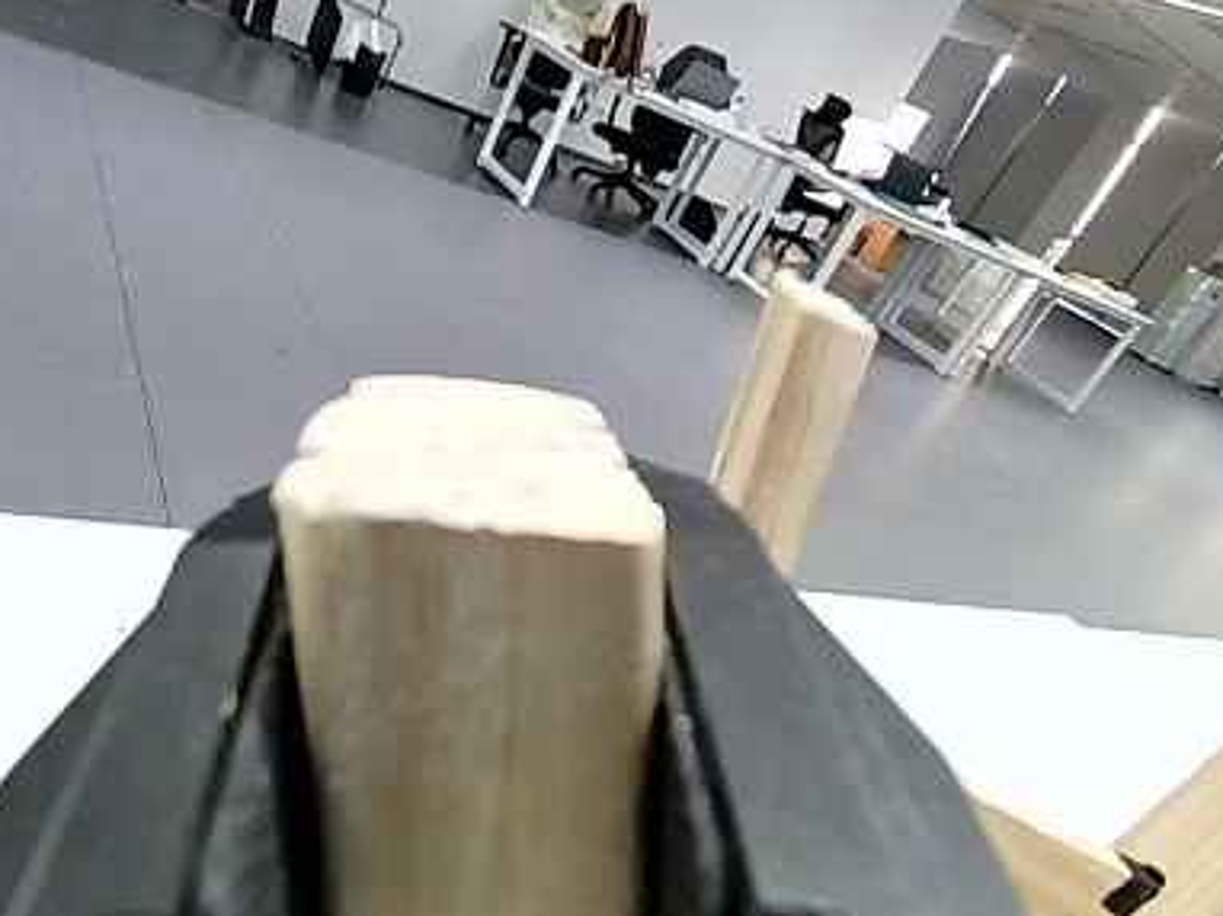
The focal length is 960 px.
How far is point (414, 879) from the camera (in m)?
0.07
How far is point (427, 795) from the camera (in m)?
0.07
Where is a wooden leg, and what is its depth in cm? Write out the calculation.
Position in the image: (469, 523)
Edges: (318, 787), (641, 787)
Size in pixels = 641 − 318 = 323 px
Real size ≈ 2.2 cm
Distance = focal length × real size ÷ size in pixels = 960 × 2.2 ÷ 323 = 6.5 cm
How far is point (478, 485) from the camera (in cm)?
6.3
